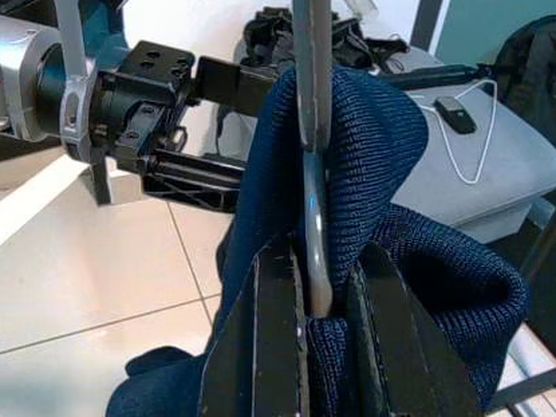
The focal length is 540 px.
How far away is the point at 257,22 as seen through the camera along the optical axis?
1.041m

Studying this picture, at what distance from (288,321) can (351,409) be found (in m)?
0.015

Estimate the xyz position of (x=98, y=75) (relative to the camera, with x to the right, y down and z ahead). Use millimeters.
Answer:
(-87, -65, 256)

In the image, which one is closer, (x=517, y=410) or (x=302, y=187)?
(x=302, y=187)

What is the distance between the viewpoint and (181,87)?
0.264 m

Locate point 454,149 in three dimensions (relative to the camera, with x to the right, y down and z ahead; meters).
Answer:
(0.321, -0.108, 0.973)

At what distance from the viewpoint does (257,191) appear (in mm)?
103

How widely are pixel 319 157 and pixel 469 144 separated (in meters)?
0.965

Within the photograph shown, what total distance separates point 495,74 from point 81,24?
108.1cm

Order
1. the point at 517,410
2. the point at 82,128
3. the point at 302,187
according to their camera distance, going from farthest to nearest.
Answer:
the point at 517,410 > the point at 82,128 > the point at 302,187

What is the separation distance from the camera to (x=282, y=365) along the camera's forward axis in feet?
0.232

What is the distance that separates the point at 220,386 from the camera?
7.3cm

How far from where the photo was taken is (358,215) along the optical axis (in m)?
0.089

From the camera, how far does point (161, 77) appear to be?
0.840ft

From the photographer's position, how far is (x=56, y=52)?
0.877 feet

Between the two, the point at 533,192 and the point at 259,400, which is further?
the point at 533,192

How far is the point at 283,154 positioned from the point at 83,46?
0.187 m

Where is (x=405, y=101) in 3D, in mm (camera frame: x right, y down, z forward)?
(25, -22, 106)

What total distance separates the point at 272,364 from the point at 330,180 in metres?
0.033

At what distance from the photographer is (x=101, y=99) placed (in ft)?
0.849

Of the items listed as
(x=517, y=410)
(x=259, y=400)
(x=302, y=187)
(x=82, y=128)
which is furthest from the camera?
(x=517, y=410)

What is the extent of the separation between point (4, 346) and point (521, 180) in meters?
1.001
